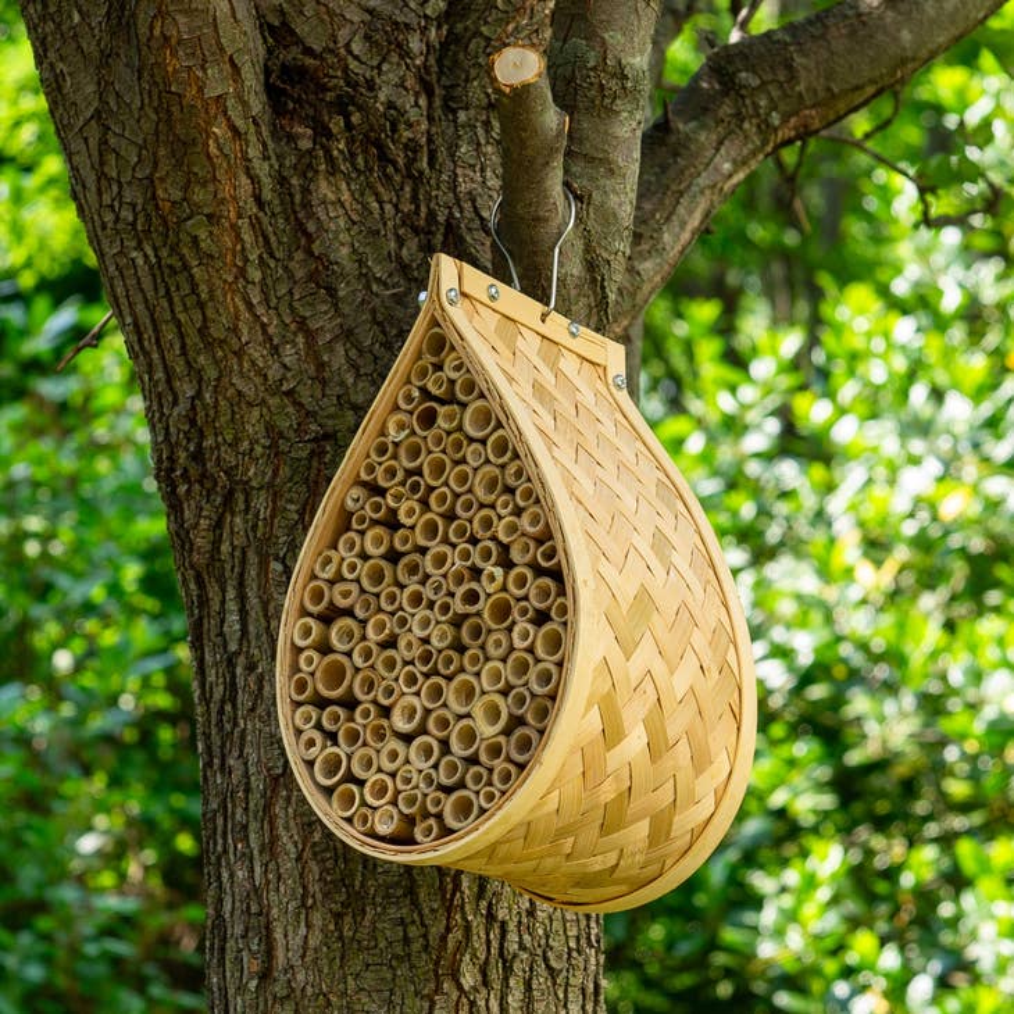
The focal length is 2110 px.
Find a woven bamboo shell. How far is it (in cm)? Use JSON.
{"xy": [622, 627], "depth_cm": 85.3}
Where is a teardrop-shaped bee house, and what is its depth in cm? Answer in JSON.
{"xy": [517, 621], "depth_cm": 85.1}
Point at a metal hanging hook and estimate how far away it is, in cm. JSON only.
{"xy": [554, 249], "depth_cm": 97.6}
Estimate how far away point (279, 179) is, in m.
0.993
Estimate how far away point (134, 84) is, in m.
0.958
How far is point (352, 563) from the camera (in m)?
0.899
